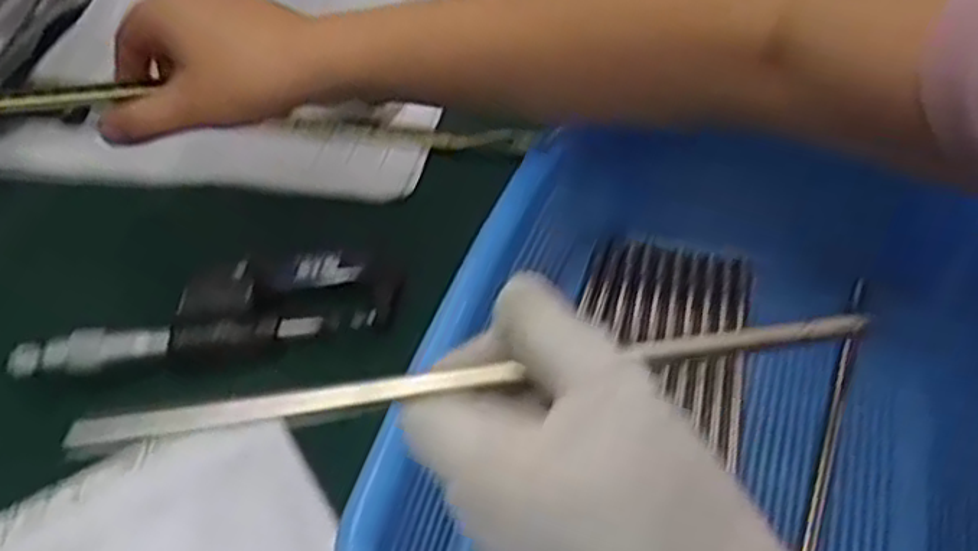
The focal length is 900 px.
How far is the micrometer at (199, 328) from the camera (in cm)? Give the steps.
Endpoints: (12, 350), (403, 276)
Real span: about 20.2 cm
Span in the image = sqrt((403 - 12)^2 + (350 - 276)^2) = 398 px
Distance from the camera = focal length * real span / span in the image = 900 * 20.2 / 398 = 45.7 cm
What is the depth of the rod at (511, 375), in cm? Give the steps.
Endpoints: (61, 442), (868, 318)
Real span: about 23.9 cm
Span in the image = sqrt((868 - 61)^2 + (442 - 318)^2) = 816 px
Distance from the camera = focal length * real span / span in the image = 900 * 23.9 / 816 = 26.4 cm
